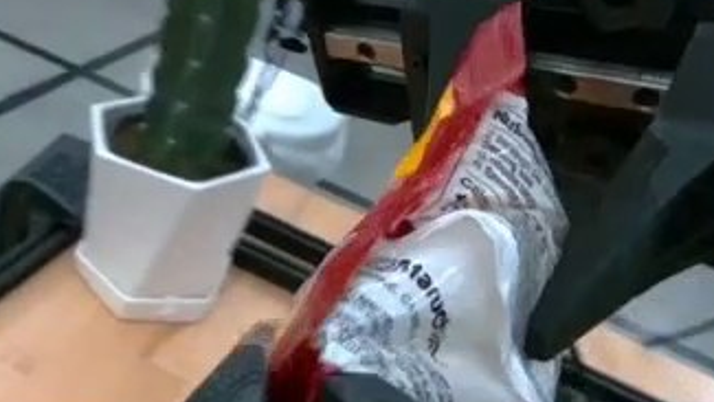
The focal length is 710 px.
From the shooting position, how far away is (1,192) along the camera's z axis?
1.947 ft

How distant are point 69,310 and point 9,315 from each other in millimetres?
46

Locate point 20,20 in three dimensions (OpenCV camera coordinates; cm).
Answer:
(-144.6, -78.6, 293.4)

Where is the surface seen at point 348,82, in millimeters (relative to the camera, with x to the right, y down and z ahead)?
(-4, -40, 248)

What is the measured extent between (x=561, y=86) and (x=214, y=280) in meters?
0.407

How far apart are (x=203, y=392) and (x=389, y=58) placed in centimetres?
16.1

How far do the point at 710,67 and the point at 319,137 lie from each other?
1.302m

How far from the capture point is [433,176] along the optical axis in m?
0.123

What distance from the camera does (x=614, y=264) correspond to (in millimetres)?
148

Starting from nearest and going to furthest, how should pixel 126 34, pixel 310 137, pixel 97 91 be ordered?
1. pixel 310 137
2. pixel 97 91
3. pixel 126 34

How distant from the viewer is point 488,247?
121mm

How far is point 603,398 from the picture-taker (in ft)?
2.135

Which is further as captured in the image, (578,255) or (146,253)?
(146,253)

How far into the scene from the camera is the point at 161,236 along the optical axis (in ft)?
1.643

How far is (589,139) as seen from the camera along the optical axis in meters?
0.216

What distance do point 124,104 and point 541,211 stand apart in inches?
18.33

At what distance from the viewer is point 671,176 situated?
15.6cm

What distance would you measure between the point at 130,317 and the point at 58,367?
7.6 centimetres

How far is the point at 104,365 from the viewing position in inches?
19.46

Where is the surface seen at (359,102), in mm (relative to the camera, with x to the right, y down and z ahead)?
(-1, -33, 252)

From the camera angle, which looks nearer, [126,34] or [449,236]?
[449,236]

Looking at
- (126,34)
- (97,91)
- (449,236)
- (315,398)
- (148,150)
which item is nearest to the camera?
(315,398)

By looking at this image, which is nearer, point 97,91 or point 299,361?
point 299,361
